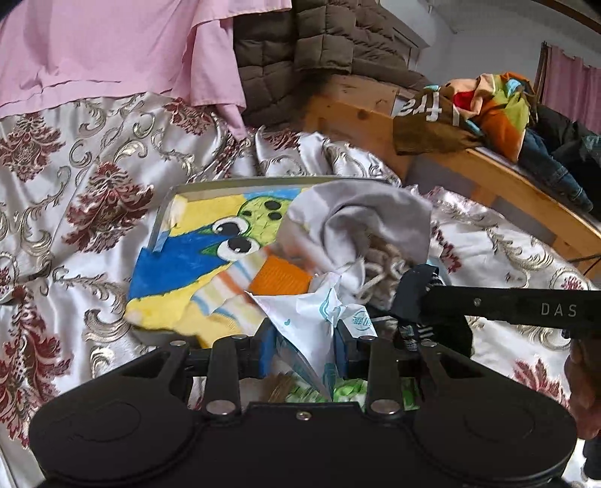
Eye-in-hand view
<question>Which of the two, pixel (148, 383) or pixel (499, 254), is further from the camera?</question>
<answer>pixel (499, 254)</answer>
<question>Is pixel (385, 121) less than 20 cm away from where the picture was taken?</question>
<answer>No.</answer>
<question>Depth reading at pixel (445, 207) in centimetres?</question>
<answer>43</answer>
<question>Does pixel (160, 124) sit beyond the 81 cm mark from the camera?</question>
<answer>No.</answer>
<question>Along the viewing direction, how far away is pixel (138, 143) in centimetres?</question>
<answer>40</answer>
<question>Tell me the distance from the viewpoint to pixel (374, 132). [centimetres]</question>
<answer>55</answer>
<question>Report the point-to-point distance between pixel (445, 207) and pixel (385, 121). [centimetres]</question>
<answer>23</answer>
